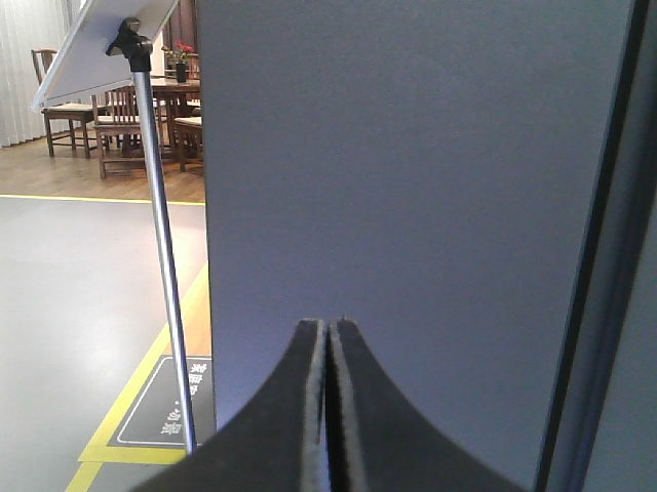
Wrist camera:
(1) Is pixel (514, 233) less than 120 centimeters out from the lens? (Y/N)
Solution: Y
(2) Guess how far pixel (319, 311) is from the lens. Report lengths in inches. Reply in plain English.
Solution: In this image, the depth of pixel (319, 311) is roughly 21.6 inches.
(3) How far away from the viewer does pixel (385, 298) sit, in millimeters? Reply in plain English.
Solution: Along the camera's viewing axis, pixel (385, 298) is 543 millimeters out.
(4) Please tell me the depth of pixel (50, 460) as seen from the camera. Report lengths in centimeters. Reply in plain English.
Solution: Measured from the camera, pixel (50, 460) is 138.1 centimeters away.
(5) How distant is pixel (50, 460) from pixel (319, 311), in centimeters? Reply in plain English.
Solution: Straight-line distance, pixel (319, 311) to pixel (50, 460): 123.3 centimeters.
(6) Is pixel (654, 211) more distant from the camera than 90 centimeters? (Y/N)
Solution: N
